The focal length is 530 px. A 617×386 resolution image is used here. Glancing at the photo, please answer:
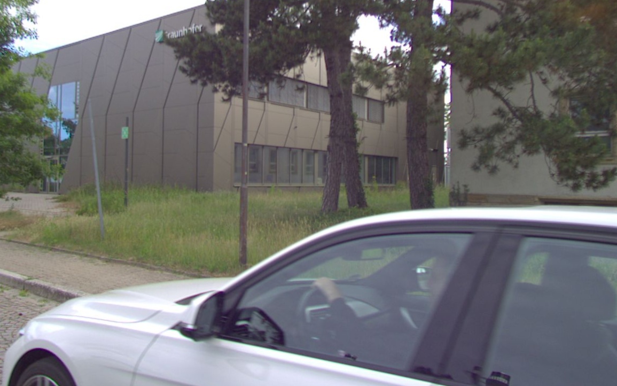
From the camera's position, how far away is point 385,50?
9872mm

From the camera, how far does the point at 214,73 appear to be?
490 inches

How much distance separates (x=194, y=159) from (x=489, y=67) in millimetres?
19414

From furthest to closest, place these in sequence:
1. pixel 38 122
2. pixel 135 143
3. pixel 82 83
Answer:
pixel 82 83 > pixel 135 143 > pixel 38 122

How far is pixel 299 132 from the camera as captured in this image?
31894mm

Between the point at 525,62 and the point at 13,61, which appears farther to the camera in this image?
the point at 13,61

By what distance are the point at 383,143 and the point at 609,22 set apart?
29.7 metres

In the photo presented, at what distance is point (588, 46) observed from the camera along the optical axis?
32.6 feet

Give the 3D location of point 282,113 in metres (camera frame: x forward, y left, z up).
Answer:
(30.47, 1.50, 4.47)

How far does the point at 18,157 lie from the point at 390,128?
98.9ft

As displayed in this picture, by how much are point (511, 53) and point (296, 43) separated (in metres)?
4.15

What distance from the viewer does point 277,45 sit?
12550mm

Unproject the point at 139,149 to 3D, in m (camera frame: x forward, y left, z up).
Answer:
(29.32, 9.60, 2.36)

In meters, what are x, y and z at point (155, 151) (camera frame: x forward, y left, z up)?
(28.55, 8.41, 2.22)

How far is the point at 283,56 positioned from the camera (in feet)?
37.6

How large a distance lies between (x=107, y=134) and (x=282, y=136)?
1079cm

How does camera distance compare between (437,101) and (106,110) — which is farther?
(106,110)

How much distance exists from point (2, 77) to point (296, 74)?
1078 centimetres

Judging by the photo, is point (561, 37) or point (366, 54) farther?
point (561, 37)

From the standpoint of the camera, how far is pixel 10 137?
539 inches

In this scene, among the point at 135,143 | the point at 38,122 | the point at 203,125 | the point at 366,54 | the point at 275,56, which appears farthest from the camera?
the point at 135,143

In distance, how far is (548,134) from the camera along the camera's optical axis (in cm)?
1022

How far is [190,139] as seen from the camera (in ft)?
88.2
